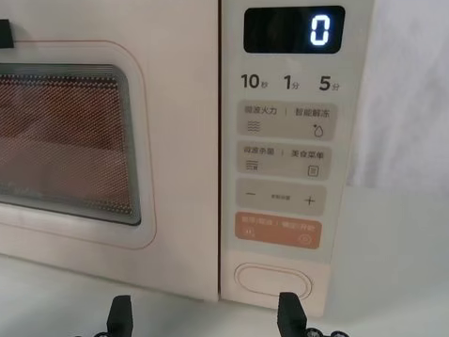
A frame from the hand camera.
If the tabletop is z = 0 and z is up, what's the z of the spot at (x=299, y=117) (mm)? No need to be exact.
171 mm
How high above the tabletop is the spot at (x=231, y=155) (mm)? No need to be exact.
143 mm
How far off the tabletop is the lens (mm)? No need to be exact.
241 mm
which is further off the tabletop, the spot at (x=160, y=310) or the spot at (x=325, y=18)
The spot at (x=325, y=18)
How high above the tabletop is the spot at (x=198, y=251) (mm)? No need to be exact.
59 mm
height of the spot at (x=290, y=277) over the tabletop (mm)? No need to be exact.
51 mm
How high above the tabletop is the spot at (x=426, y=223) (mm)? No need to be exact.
0 mm
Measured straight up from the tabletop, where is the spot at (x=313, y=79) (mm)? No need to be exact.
193 mm
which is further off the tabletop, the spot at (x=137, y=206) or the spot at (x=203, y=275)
The spot at (x=137, y=206)
